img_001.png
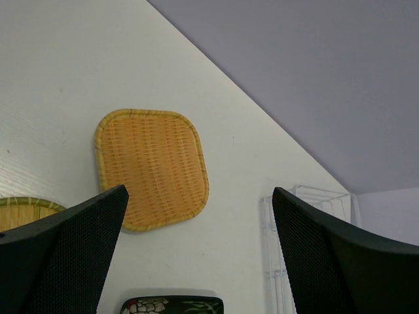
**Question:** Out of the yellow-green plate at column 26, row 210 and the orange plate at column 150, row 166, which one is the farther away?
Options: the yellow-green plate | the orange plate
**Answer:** the orange plate

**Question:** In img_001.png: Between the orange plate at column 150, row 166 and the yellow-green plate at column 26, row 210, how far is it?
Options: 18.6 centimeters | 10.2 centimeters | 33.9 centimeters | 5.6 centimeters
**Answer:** 18.6 centimeters

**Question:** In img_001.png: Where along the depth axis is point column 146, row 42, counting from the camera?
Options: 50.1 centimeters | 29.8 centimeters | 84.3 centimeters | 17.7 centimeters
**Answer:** 50.1 centimeters

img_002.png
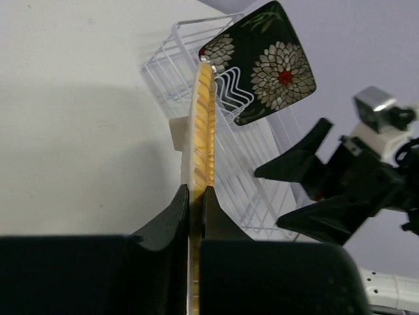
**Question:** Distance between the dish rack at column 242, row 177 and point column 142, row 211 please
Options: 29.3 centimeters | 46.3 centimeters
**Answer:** 29.3 centimeters

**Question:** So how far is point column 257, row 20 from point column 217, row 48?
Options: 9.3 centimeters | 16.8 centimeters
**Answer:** 9.3 centimeters

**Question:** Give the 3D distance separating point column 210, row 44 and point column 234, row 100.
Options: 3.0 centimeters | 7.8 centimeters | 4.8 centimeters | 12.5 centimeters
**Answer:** 12.5 centimeters

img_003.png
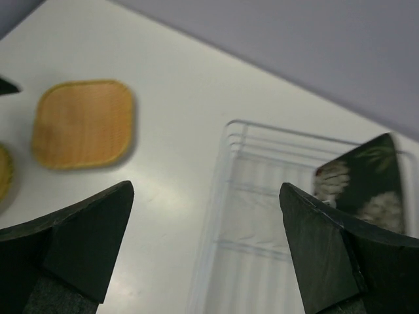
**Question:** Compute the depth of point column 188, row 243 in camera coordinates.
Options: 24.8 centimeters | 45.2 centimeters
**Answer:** 45.2 centimeters

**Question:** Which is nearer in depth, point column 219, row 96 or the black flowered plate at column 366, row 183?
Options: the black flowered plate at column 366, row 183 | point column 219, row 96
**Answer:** the black flowered plate at column 366, row 183

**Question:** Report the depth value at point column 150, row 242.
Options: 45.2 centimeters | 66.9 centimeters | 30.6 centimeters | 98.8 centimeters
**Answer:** 45.2 centimeters

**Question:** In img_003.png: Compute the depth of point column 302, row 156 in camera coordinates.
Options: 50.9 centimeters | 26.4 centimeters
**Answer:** 50.9 centimeters

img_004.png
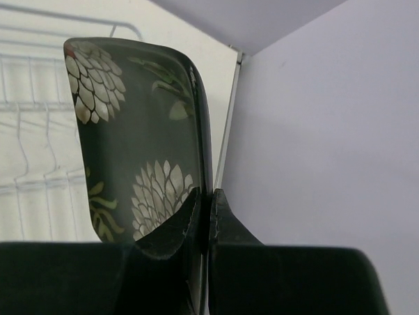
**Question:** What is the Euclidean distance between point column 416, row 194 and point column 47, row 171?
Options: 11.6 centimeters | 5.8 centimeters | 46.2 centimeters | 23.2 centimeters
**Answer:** 46.2 centimeters

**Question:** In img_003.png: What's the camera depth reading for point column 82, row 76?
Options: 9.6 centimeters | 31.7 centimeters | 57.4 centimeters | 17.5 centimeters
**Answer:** 57.4 centimeters

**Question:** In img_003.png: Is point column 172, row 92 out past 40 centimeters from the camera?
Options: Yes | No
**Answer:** Yes

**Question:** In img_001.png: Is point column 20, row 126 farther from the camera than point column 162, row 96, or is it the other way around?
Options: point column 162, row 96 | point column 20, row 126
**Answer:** point column 162, row 96

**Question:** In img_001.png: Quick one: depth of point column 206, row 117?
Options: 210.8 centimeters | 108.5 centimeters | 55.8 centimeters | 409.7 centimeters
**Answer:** 55.8 centimeters

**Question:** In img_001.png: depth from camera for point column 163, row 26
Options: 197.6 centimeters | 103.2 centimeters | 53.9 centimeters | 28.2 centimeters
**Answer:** 53.9 centimeters

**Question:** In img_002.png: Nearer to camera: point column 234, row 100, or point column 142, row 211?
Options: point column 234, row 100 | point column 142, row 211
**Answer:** point column 142, row 211

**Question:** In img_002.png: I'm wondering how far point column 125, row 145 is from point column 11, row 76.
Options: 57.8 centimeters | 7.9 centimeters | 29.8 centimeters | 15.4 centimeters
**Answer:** 15.4 centimeters

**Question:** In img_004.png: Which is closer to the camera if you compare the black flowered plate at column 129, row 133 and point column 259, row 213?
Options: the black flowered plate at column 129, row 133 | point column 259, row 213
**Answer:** the black flowered plate at column 129, row 133

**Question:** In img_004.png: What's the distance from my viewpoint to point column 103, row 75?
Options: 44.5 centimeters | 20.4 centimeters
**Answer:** 20.4 centimeters

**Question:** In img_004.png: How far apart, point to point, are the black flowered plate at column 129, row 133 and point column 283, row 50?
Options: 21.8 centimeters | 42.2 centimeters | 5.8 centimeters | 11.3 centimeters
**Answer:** 42.2 centimeters

